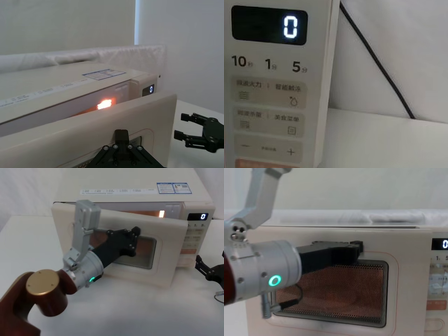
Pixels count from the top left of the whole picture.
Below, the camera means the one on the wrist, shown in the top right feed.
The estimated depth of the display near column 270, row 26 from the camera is 20.2 cm.
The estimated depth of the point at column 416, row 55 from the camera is 50.3 cm.
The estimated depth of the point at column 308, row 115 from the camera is 23.2 cm.
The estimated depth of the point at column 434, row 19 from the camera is 47.5 cm.
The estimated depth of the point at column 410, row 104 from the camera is 54.2 cm.
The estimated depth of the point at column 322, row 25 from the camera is 20.2 cm.
